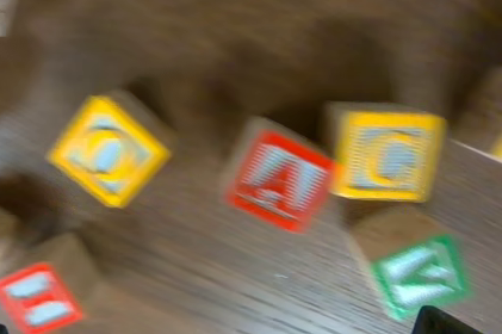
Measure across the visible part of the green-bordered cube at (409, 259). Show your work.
Real span ≈ 3.2 cm
Edge pixels: (369, 275), (455, 242)
Span in the image = √((455 − 369)² + (275 − 242)²) = 92 px
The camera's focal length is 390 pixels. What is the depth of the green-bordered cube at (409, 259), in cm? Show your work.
Distance from the camera = focal length × real span ÷ span in the image = 390 × 3.2 ÷ 92 = 13.6 cm
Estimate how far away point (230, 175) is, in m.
0.150
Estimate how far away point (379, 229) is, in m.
0.159
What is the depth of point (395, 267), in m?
0.145
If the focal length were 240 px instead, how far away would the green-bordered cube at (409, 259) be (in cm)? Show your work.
Distance from the camera = focal length × real span ÷ span in the image = 240 × 3.2 ÷ 92 = 8.3 cm
